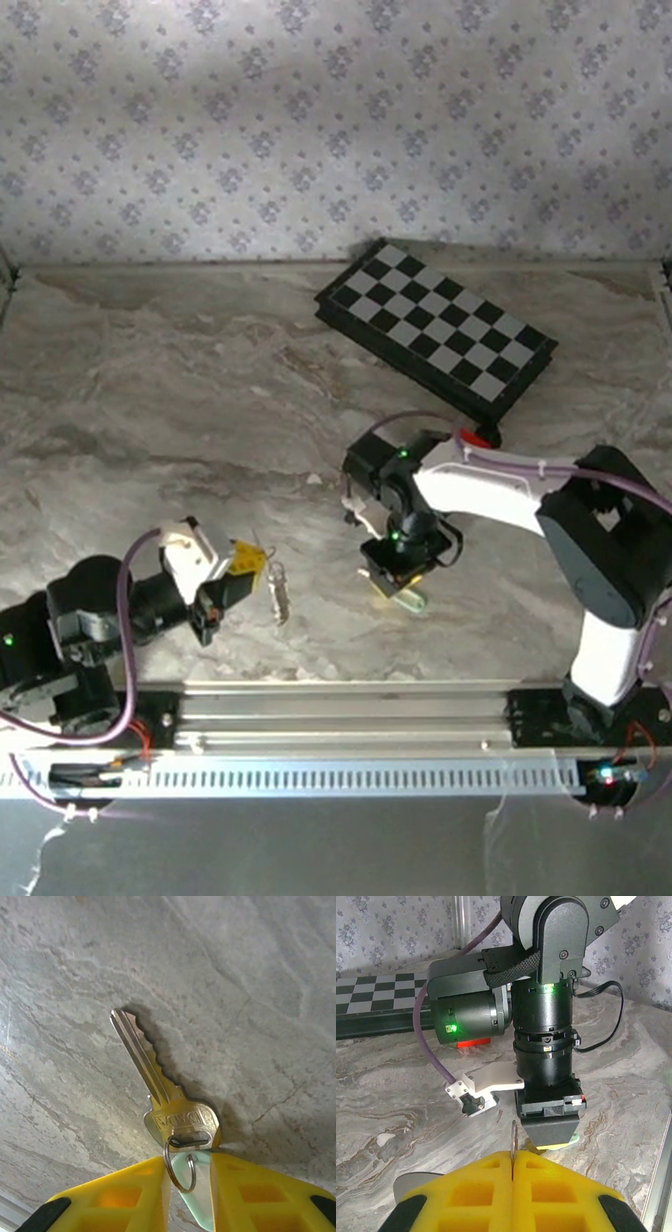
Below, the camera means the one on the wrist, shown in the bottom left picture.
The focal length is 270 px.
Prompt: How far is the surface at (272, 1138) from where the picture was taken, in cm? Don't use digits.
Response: eight centimetres

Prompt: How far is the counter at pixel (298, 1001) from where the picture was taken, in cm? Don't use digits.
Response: six centimetres

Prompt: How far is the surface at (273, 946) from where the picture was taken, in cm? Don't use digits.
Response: six centimetres

